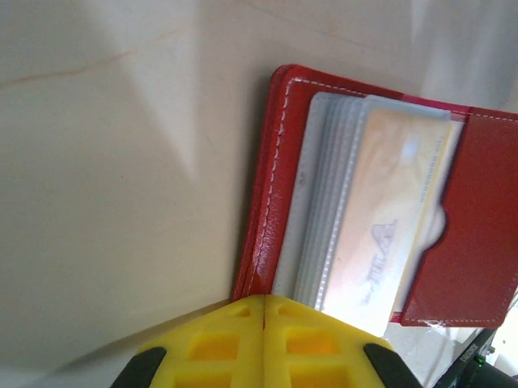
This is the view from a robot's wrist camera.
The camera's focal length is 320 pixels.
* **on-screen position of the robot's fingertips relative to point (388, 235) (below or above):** Below
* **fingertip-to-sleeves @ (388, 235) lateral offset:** Right: 43 mm
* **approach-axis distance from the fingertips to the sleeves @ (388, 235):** 24 mm
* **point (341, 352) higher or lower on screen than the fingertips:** Lower
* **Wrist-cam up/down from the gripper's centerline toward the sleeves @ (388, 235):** Up
